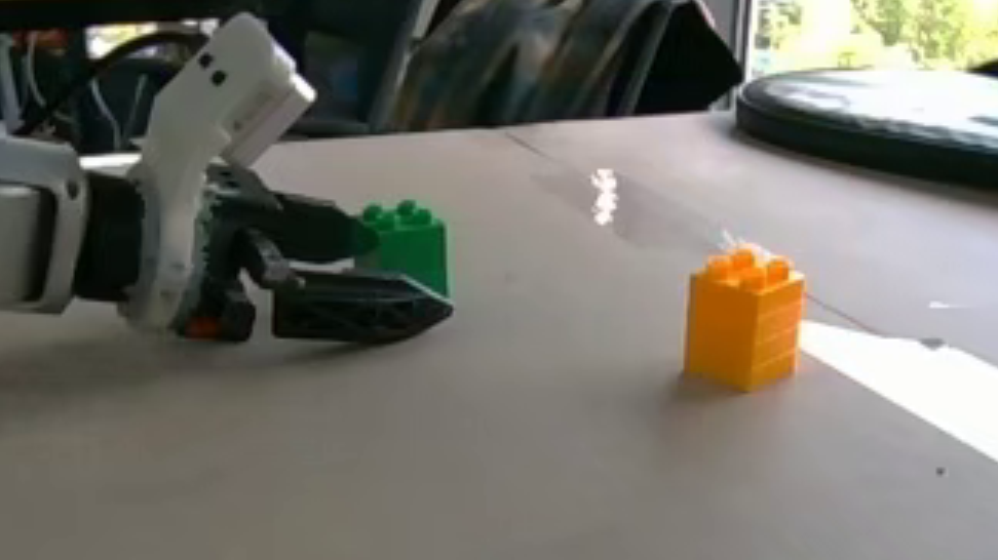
<question>Scanning the image right to left, which of the green cube seen at (408, 232) or the yellow cube seen at (750, 296) would the arm reach last?</question>
<answer>the green cube</answer>
<question>If the yellow cube seen at (750, 296) were nudged slightly rightward in the image, would it get farther sideways from the green cube seen at (408, 232)?</question>
<answer>yes</answer>
